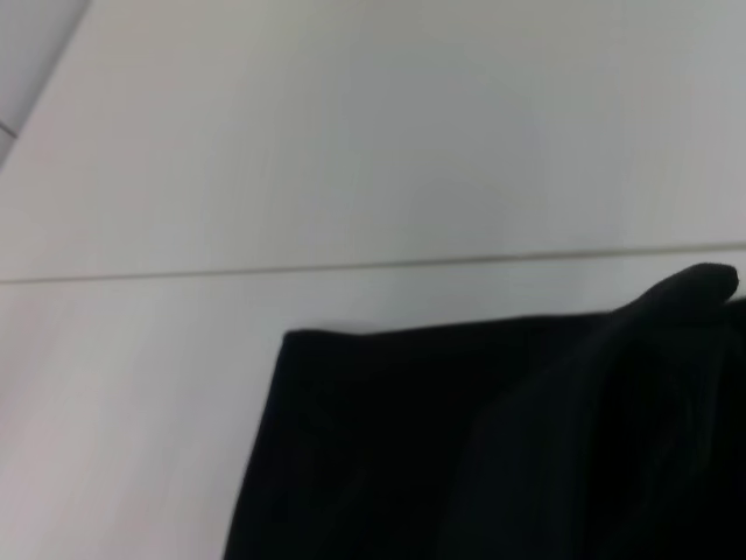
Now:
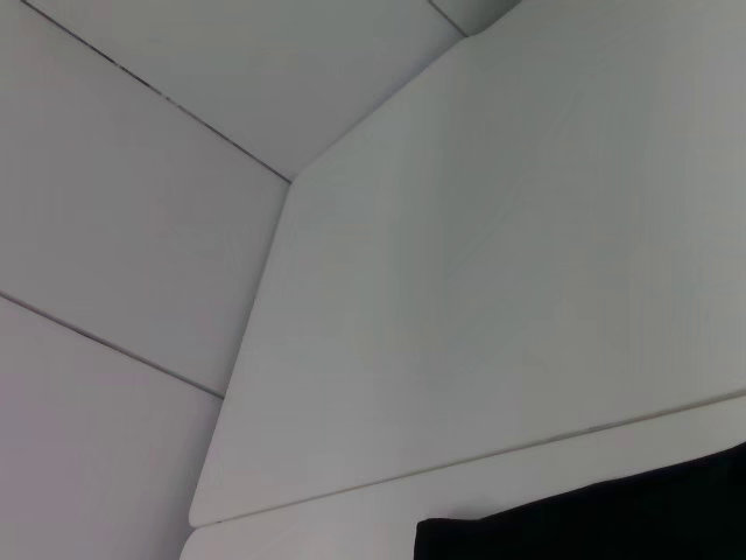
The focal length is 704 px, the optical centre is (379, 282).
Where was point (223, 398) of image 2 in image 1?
[15, 138]
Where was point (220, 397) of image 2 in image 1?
[13, 135]
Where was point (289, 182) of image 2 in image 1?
out of view
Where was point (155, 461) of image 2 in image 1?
out of view
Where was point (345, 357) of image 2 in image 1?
[201, 121]
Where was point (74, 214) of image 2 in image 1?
out of view
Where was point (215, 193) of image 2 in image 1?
out of view
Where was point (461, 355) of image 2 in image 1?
[365, 147]
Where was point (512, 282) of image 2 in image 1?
[449, 73]
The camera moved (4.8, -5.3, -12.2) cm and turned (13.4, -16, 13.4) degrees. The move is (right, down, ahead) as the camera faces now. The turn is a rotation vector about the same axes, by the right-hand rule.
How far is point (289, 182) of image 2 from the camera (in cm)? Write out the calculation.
Match in image 1: out of view, so can't triangulate
Estimated depth ≈ 116.0 cm
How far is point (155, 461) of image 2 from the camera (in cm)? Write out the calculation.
Match in image 1: out of view, so can't triangulate
Estimated depth ≈ 87.3 cm
